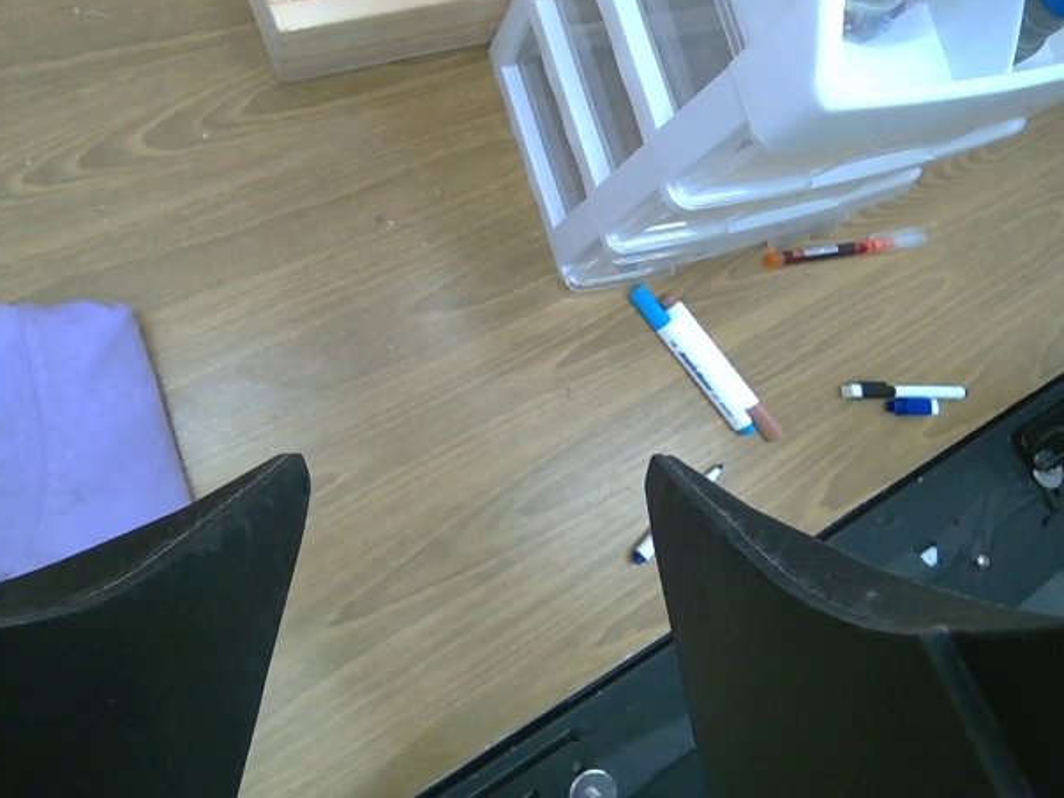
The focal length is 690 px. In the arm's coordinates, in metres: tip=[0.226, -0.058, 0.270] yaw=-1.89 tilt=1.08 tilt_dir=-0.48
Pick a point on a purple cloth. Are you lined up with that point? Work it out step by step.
Purple cloth: at (53, 444)
Spot straight below the gripper: (368, 493)
Offset right in the image ≈ -0.149 m
Offset up in the image ≈ 0.020 m
Image right, in the arm's axes = (cos(yaw), sin(yaw)) = (cos(-1.89), sin(-1.89)) = (-0.314, -0.949)
Image up, in the arm's axes = (-sin(yaw), cos(yaw)) = (0.949, -0.314)
Move = offset right * image right + offset up * image up = -0.149 * (-0.314, -0.949) + 0.020 * (0.949, -0.314) = (0.066, 0.135) m
Goal = tip + move = (0.226, -0.058) + (0.066, 0.135) = (0.292, 0.077) m
Distance to move = sqrt(0.066^2 + 0.135^2) = 0.150 m
Lined up (within 0.02 m)? 0.150 >= 0.02, so no
